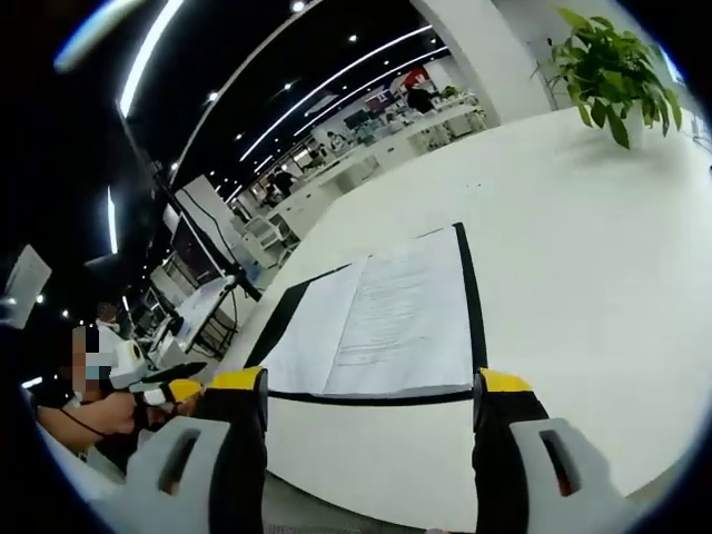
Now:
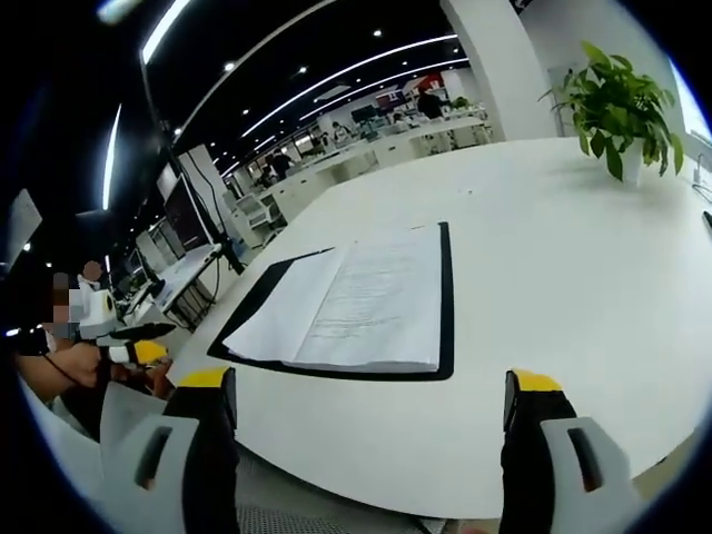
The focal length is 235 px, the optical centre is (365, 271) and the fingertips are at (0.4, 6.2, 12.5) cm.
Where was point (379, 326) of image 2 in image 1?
[407, 348]
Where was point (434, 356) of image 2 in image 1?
[468, 375]
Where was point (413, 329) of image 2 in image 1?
[443, 348]
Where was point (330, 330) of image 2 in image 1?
[357, 357]
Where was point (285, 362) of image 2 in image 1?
[314, 393]
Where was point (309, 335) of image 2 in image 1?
[336, 364]
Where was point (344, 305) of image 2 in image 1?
[367, 328]
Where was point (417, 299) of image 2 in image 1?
[443, 314]
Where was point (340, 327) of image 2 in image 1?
[367, 353]
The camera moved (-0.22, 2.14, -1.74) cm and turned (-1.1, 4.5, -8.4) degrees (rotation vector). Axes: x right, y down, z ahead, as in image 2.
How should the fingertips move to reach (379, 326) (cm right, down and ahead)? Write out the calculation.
In image 1: (407, 348)
Lens distortion: too large to triangulate
Depth by eye ~ 28.1 cm
Right of the camera ~ 1.8 cm
Down from the camera ~ 6.7 cm
From the fingertips = (right, down, depth) - fingertips = (1.8, 6.7, 28.1) - (0.4, 6.2, 12.5) = (1.4, 0.5, 15.6) cm
Is that point where the fingertips would close? no
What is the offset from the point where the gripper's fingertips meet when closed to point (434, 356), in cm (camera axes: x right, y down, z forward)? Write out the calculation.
In image 1: (468, 375)
Lens distortion: too large to triangulate
Depth by eye ~ 21.7 cm
Right of the camera ~ 6.9 cm
Down from the camera ~ 8.5 cm
From the fingertips = (right, down, depth) - fingertips = (6.9, 8.5, 21.7) - (0.4, 6.2, 12.5) = (6.5, 2.3, 9.2) cm
Is that point where the fingertips would close? no
